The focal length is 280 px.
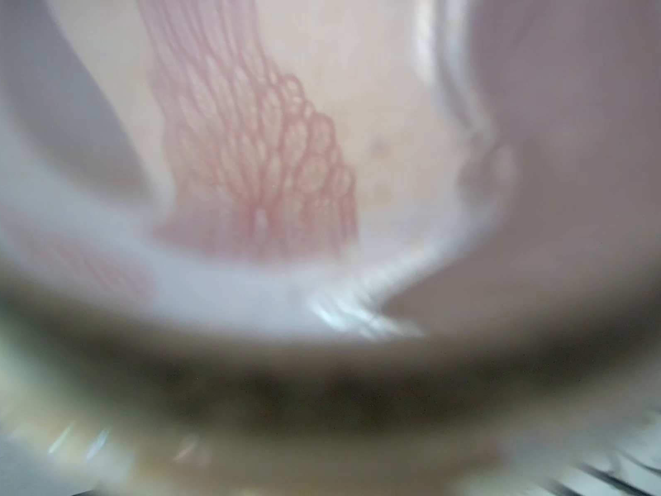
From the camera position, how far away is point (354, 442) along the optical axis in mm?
118

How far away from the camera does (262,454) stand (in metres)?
0.173

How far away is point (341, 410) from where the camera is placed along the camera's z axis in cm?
12.6

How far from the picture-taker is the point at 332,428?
0.073 m
